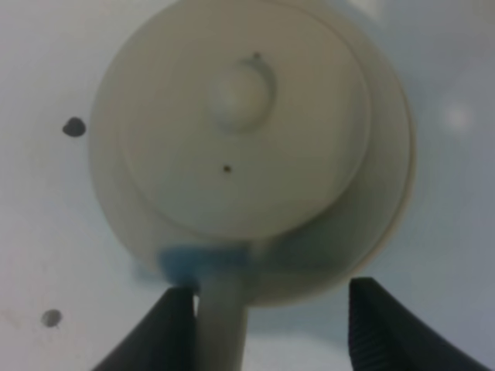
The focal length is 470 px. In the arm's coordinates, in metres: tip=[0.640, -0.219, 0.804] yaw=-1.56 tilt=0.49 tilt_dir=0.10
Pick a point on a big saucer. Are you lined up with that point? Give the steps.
Big saucer: at (404, 178)
Where the gripper would land: (257, 279)
Offset right in the image ≈ 0.052 m
Offset up in the image ≈ 0.037 m
Image right, in the arm's axes = (cos(yaw), sin(yaw)) = (cos(-1.56), sin(-1.56)) = (0.011, -1.000)
Image up, in the arm's axes = (-sin(yaw), cos(yaw)) = (1.000, 0.011)
Move = offset right × image right + offset up × image up = 0.052 × (0.011, -1.000) + 0.037 × (1.000, 0.011) = (0.038, -0.052) m
Goal = tip + move = (0.640, -0.219) + (0.038, -0.052) = (0.678, -0.271) m
Length of the move = √(0.038² + (-0.052)²) = 0.064 m
Lined up (within 0.02 m)? 0.064 ≥ 0.02, so no
